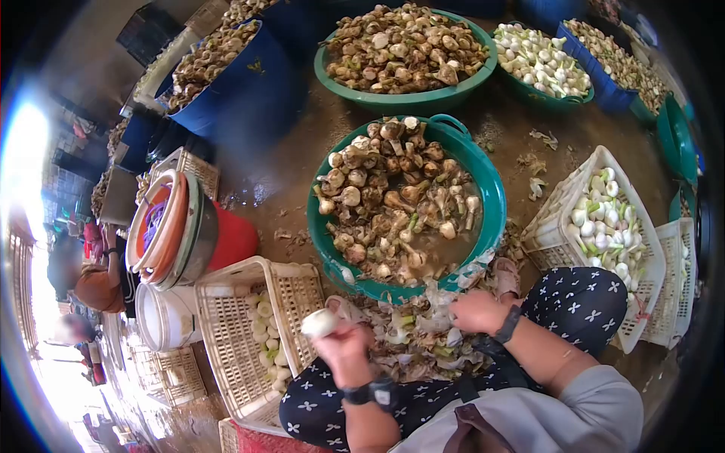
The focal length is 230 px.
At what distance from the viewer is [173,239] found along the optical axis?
450 mm

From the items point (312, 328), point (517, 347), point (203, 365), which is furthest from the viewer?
point (203, 365)

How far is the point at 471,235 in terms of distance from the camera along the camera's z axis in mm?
620

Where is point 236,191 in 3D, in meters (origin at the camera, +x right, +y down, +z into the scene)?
(-0.596, -0.186, 1.009)

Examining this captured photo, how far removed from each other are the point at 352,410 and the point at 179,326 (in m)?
0.833

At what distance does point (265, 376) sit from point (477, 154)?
3.590 ft

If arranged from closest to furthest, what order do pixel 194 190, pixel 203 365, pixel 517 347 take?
1. pixel 517 347
2. pixel 194 190
3. pixel 203 365

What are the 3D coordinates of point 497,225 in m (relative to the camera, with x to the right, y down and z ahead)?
(0.375, -0.009, 0.548)

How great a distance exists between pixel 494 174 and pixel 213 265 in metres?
0.960

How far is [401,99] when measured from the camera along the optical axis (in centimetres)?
64.0

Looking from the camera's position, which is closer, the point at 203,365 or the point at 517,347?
the point at 517,347

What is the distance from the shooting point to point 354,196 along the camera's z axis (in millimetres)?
628

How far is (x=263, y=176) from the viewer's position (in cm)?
96.8

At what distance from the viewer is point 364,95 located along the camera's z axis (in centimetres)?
68.5

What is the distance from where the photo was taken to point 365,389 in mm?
306

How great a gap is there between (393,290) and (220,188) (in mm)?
1015

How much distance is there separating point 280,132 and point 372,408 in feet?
3.632

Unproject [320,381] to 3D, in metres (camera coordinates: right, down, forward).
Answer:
(-0.079, 0.314, 0.400)

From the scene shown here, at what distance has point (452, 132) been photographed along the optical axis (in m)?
0.610

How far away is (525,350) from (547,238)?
359 mm

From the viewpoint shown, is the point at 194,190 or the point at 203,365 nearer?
the point at 194,190

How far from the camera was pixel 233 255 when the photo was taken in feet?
2.385
